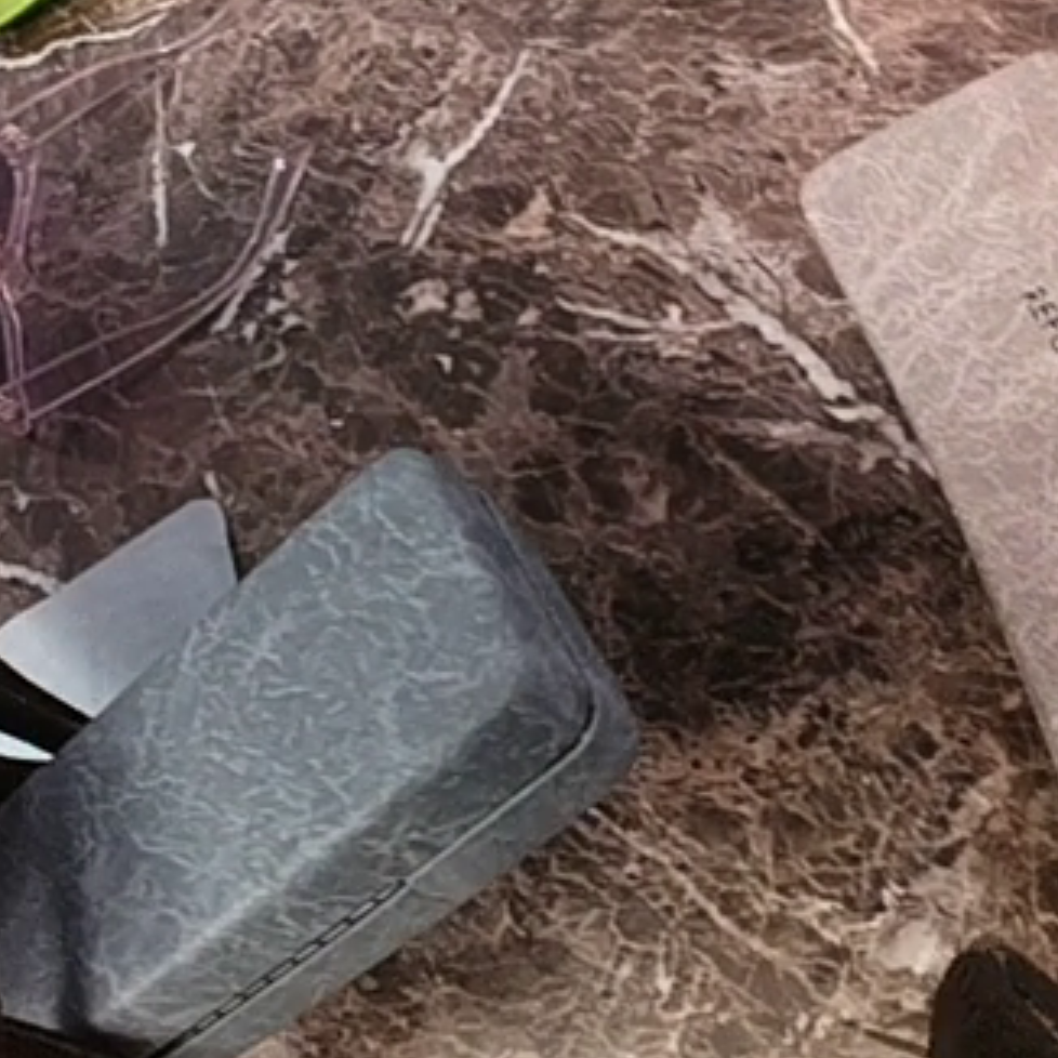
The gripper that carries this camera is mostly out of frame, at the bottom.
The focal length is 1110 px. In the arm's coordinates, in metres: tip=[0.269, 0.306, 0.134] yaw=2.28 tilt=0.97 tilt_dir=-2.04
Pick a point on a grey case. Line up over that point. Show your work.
Grey case: pixel (387, 715)
Spot straight below the gripper: (792, 965)
Gap right in the picture ~ -0.039 m
Gap up in the picture ~ 0.041 m
Picture right, in the arm's axes = (cos(yaw), sin(yaw)) = (cos(2.28), sin(2.28)) = (-0.651, 0.759)
Picture up, in the arm's axes = (-sin(yaw), cos(yaw)) = (-0.759, -0.651)
Move = gap right * picture right + gap up * picture up = -0.039 * (-0.651, 0.759) + 0.041 * (-0.759, -0.651) = (-0.006, -0.056) m
Goal = tip + move = (0.269, 0.306) + (-0.006, -0.056) = (0.263, 0.250) m
Length of the move = sqrt((-0.006)**2 + (-0.056)**2) = 0.056 m
Lined up before the move (within 0.02 m)? 0.056 >= 0.02, so no
